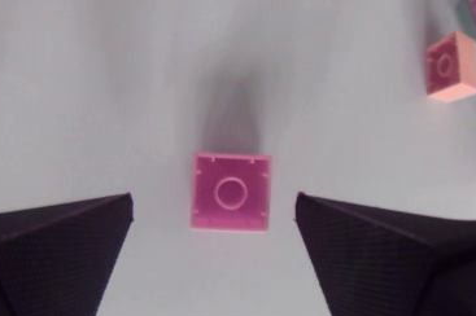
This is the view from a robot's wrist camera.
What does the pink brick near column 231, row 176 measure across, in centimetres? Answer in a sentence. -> The real-world width of the pink brick near column 231, row 176 is close to 3.0 centimetres.
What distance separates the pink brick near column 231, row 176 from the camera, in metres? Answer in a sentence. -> In camera coordinates, the pink brick near column 231, row 176 has a depth of 0.120 metres.
